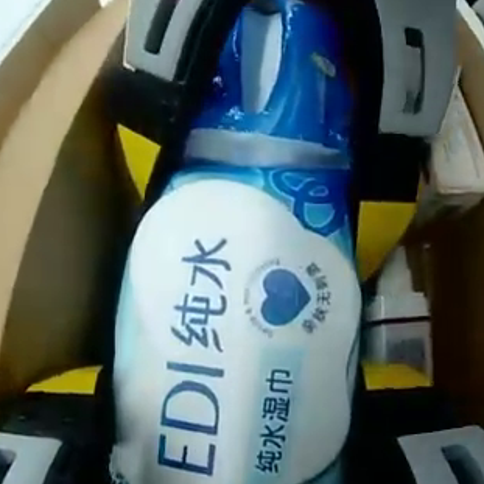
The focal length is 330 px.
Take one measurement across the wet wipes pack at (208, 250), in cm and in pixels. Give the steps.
Actual size ≈ 7.1 cm
Endpoints: (131, 245), (351, 261)
Apparent size = √((351 − 131)² + (261 − 245)²) = 221 px
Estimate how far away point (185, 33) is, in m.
0.093
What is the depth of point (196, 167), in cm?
12.7
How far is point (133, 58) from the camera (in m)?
0.102
